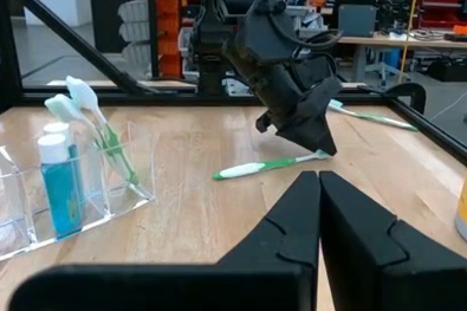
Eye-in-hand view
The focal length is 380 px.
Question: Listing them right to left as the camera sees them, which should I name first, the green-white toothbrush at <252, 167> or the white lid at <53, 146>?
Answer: the green-white toothbrush

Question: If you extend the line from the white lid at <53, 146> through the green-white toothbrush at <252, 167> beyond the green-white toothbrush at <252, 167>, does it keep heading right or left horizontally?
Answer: right

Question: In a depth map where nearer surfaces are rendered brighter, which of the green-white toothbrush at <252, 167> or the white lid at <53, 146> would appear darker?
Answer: the green-white toothbrush

